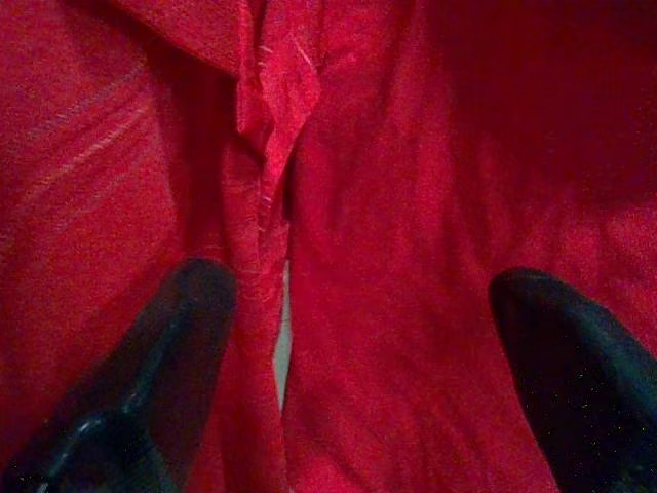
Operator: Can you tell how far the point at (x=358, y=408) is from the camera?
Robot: Roughly 0.226 meters
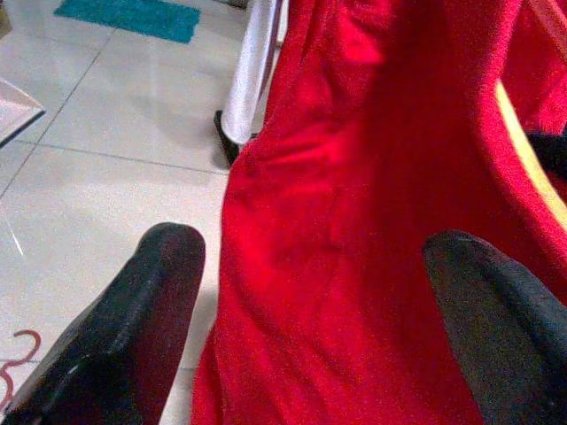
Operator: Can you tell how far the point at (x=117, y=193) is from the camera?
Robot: Roughly 0.878 meters
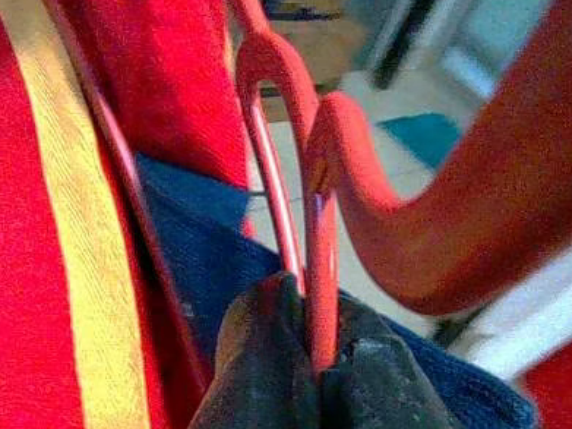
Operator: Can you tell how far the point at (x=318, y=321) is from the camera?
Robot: Roughly 0.077 meters
